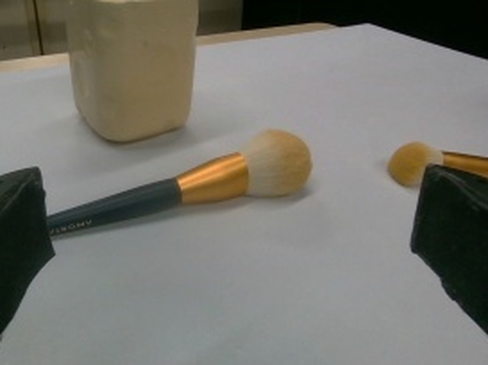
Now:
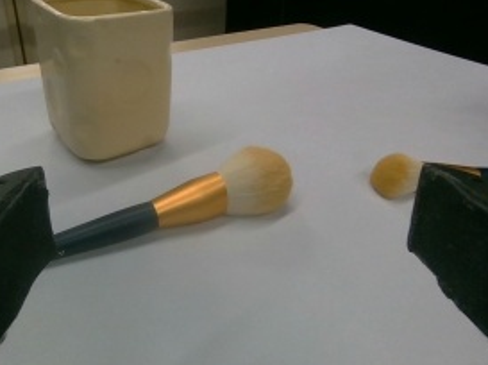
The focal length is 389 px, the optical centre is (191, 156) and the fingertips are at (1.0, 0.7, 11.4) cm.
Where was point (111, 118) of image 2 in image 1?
[137, 100]
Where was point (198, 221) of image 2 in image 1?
[219, 199]
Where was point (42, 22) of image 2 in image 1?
[73, 5]
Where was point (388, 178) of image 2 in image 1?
[406, 165]
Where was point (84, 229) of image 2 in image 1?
[110, 201]
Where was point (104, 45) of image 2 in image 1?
[133, 28]
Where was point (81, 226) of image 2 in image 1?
[107, 198]
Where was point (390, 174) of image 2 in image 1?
[408, 162]
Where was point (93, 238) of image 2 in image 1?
[117, 211]
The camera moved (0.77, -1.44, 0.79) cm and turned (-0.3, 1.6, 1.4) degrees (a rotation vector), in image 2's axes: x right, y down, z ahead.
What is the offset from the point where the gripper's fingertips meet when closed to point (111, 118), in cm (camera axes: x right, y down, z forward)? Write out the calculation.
Same point in image 1: (137, 100)
Lens distortion: small
With the camera's turn undone = (137, 100) rotated by (0.3, -1.6, -1.4) degrees = (124, 99)
Disparity in y = 99 - 118 = -19 px
Pixels from centre = 99 - 156 = -57 px
Depth = (focal length * move down - pixels from centre * move ahead) / disparity = (389 * (-1.44) - (-57) * 0.79) / (-19) = (-560.16 - (-45.03)) / (-19) = -515.13 / (-19) = 27.1 cm
Right of the camera = (x - centre x) * depth / focal length = (111 - 191) * 27.1 / 389 = -5.6 cm
Down from the camera = (y - centre y) * depth / focal length = (118 - 156) * 27.1 / 389 = -2.6 cm
From the fingertips = (right, down, depth) - fingertips = (-5.6, -2.6, 27.1) - (1.0, 0.7, 11.4) = (-6.6, -3.3, 15.7) cm
Between the fingers? no
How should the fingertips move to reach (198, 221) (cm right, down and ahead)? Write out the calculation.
Same point in image 1: (219, 199)
Lens distortion: small
With the camera's turn undone = (219, 199) rotated by (0.3, -1.6, -1.4) degrees = (209, 196)
Disparity in y = 196 - 221 = -25 px
Pixels from centre = 196 - 156 = 40 px
Depth = (focal length * move down - pixels from centre * move ahead) / disparity = (389 * (-1.44) - 40 * 0.79) / (-25) = (-560.16 - 31.6) / (-25) = -591.76 / (-25) = 23.7 cm
Right of the camera = (x - centre x) * depth / focal length = (198 - 191) * 23.7 / 389 = 0.4 cm
Down from the camera = (y - centre y) * depth / focal length = (221 - 156) * 23.7 / 389 = 4.0 cm
From the fingertips = (right, down, depth) - fingertips = (0.4, 4.0, 23.7) - (1.0, 0.7, 11.4) = (-0.6, 3.3, 12.3) cm
Between the fingers? no
